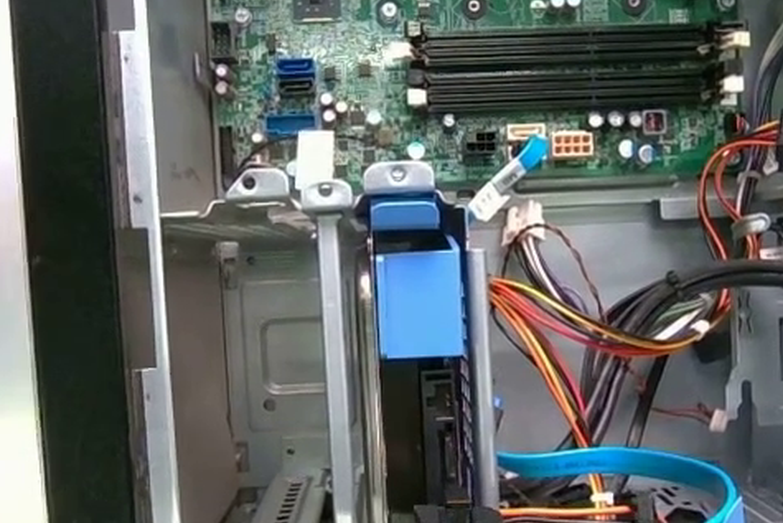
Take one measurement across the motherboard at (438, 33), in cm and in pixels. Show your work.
Physical size ≈ 23.1 cm
Edge pixels: (211, 33), (731, 33)
Size in the image = 731 - 211 = 520 px
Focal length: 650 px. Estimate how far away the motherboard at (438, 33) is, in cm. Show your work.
Distance = focal length · physical size / size in the image = 650 · 23.1 / 520 = 28.9 cm
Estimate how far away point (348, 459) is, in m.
0.164
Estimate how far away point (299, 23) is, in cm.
29.3
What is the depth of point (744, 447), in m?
0.323
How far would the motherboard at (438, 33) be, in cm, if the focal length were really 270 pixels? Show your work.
Distance = focal length · physical size / size in the image = 270 · 23.1 / 520 = 12.0 cm
